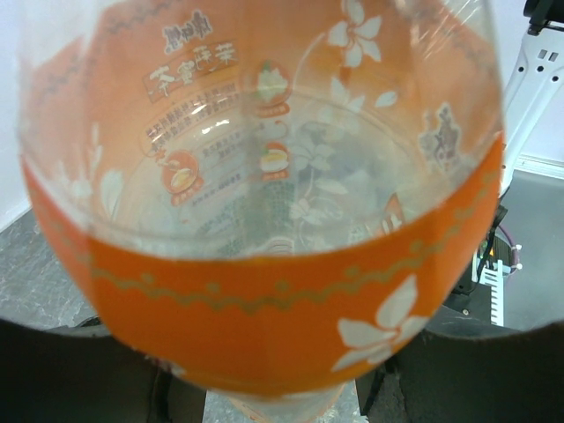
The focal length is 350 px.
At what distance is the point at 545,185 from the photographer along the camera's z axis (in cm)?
69.4

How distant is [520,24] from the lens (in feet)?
1.914

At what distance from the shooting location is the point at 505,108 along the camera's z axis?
40.6cm

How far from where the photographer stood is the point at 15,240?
23.96 inches

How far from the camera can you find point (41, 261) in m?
0.576

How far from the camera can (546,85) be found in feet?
1.216

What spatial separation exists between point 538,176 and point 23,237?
101.1 cm

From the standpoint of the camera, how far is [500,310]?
1.649ft

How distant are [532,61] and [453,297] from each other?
32.5cm

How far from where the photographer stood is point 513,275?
1.796 feet

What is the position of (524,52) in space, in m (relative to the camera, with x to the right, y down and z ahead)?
(0.258, -0.175, 0.371)

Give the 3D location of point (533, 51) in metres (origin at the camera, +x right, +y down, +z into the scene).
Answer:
(0.264, -0.173, 0.366)

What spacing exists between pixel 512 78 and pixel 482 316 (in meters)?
0.321

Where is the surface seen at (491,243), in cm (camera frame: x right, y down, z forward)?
(34.6, 5.2, 58.0)

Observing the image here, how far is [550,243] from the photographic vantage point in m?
0.590
